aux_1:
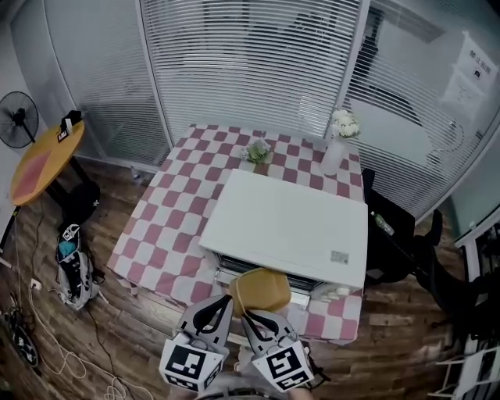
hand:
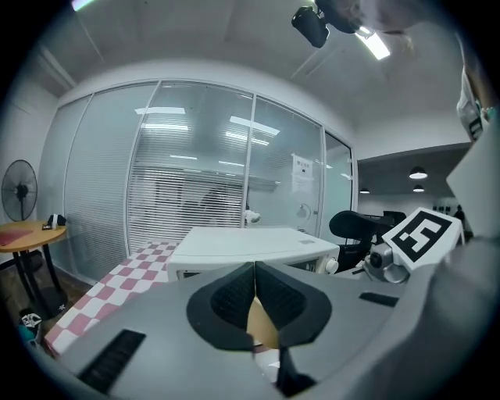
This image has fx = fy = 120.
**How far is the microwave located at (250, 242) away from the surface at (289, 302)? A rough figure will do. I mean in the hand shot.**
Around 25 cm

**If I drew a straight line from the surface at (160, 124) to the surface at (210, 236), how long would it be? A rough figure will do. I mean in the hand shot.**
Around 120 cm

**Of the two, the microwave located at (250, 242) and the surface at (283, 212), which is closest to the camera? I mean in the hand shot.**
The microwave located at (250, 242)

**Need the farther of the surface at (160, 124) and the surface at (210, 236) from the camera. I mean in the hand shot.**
The surface at (160, 124)

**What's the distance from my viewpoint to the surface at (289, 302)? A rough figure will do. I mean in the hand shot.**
Around 6 cm

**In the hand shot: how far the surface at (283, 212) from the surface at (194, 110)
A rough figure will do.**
Around 139 cm

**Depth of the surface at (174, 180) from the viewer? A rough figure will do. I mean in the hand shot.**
Around 90 cm

